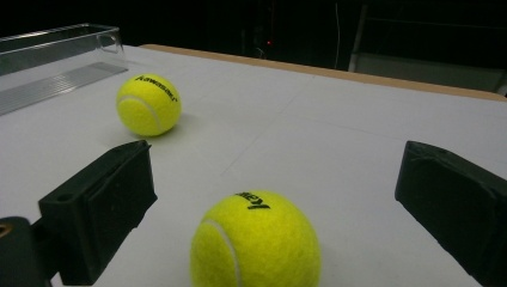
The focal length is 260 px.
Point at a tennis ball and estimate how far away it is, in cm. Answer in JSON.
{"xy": [256, 249], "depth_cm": 10.3}
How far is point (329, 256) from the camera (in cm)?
16.7
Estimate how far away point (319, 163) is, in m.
0.247
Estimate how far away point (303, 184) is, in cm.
22.3
